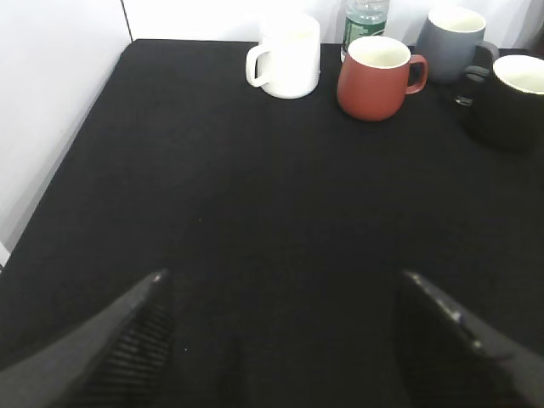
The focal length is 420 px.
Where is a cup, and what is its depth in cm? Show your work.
Location: (372, 89)
Edges: (369, 121), (395, 40)
Apparent span = sqrt((395 - 369)**2 + (121 - 40)**2) = 85 px
Real span ~ 10.6 cm
Depth = focal length * real span / apparent span = 420 * 10.6 / 85 = 52.4 cm
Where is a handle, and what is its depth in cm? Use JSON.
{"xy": [414, 88], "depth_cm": 56.7}
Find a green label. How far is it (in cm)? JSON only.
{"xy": [355, 30], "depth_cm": 58.6}
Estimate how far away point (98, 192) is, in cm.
45.6
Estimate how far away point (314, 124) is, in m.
0.541
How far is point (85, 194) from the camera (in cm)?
45.4
